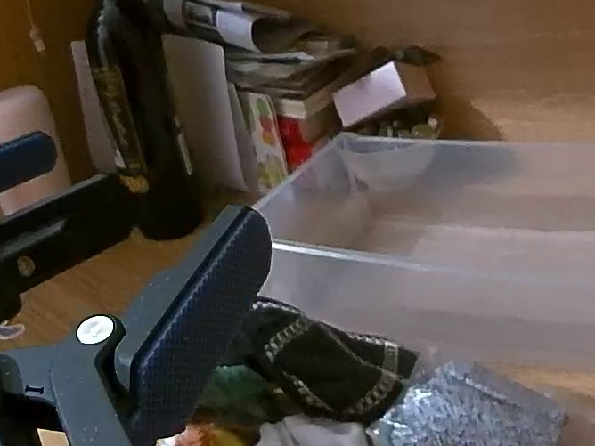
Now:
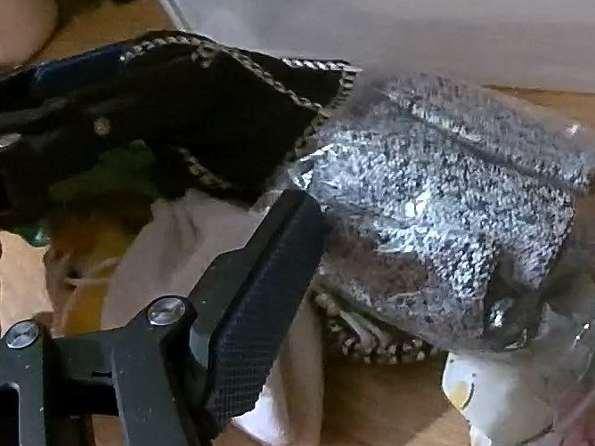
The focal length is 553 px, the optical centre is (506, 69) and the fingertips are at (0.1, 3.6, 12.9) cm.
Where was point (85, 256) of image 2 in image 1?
out of view
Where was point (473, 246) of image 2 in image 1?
out of view
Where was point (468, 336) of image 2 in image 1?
out of view
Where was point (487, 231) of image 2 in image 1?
[520, 439]
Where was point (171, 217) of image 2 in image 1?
[277, 434]
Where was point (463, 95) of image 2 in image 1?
[490, 374]
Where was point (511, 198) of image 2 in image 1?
[528, 424]
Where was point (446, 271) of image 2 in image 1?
out of view
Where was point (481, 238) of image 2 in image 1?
[517, 442]
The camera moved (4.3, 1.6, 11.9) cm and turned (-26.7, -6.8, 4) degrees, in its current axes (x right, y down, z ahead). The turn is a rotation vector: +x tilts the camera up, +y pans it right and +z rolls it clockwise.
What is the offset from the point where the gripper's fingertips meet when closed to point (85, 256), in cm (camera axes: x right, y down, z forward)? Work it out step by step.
Match in image 1: out of view, so can't triangulate
Estimated depth: about 13.9 cm
Right of the camera: about -14.3 cm
Down from the camera: about 6.4 cm
Offset = (right, down, depth) - fingertips = (-14.3, 6.4, 13.9) - (0.1, 3.6, 12.9) = (-14.4, 2.8, 1.0) cm
Would the fingertips close on that exact spot? no
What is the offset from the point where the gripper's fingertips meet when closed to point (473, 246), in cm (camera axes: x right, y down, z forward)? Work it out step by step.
Match in image 1: out of view, so can't triangulate
Estimated depth: about 11.8 cm
Right of the camera = (x - centre x) * depth / focal length = (473 - 506) * 11.8 / 553 = -0.7 cm
Down from the camera = (y - centre y) * depth / focal length = (246 - 69) * 11.8 / 553 = 3.8 cm
Offset = (right, down, depth) - fingertips = (-0.7, 3.8, 11.8) - (0.1, 3.6, 12.9) = (-0.8, 0.2, -1.1) cm
Would the fingertips close on that exact spot? yes
